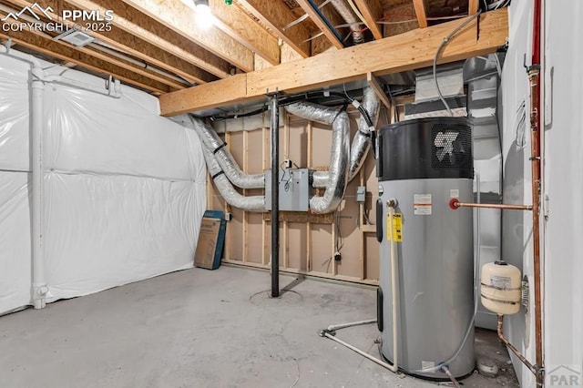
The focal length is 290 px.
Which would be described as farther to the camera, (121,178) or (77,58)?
(121,178)

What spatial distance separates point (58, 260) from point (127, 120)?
1815 millimetres

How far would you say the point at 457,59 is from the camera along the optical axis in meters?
2.44

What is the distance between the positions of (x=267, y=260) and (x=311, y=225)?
90 cm

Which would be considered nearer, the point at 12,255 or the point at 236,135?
the point at 12,255

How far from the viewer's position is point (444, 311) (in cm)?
172

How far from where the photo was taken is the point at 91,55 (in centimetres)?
300

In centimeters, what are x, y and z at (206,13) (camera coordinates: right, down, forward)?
(-64, -136, 218)

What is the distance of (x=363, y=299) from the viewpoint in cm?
313

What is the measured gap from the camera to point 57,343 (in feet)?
7.10

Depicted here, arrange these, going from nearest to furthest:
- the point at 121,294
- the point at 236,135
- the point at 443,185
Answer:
the point at 443,185, the point at 121,294, the point at 236,135

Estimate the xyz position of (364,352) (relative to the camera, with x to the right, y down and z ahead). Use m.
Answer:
(0.51, 1.10, 2.01)

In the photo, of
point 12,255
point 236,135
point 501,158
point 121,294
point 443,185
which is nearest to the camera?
point 443,185

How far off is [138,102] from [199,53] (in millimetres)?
1336

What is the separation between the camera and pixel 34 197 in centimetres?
285

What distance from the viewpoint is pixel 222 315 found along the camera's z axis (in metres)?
2.66

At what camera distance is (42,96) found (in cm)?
292

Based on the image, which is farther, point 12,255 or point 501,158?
point 12,255

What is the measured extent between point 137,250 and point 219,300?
4.92 feet

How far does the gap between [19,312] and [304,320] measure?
270cm

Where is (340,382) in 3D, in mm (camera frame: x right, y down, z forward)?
(289, 1116, 1724)

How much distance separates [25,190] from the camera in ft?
9.37

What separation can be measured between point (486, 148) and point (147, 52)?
3.34 m
